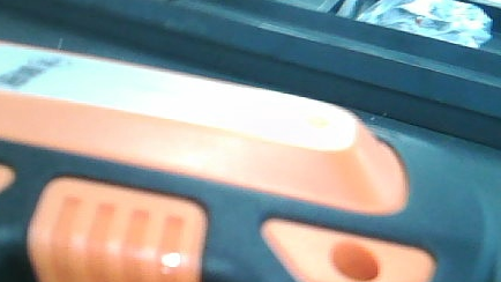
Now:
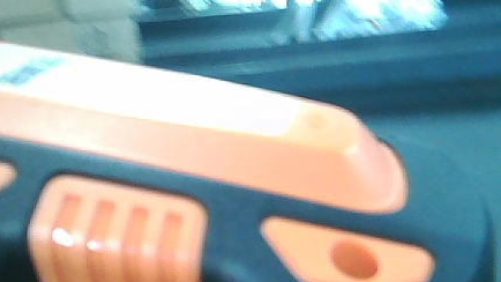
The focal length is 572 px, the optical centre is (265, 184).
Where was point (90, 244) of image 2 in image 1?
moved
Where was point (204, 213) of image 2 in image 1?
moved
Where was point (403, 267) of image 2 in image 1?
moved
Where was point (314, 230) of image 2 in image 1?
moved
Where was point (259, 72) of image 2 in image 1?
[303, 40]
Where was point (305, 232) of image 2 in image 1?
moved
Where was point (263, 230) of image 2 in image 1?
moved
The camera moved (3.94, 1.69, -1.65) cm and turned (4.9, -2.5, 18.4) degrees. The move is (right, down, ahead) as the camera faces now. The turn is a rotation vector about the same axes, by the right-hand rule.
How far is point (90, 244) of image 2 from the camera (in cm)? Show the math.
In image 1: it moved, so can't triangulate
Depth ≈ 6.2 cm
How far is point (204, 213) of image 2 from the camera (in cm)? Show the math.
In image 1: it moved, so can't triangulate
Depth ≈ 6.7 cm
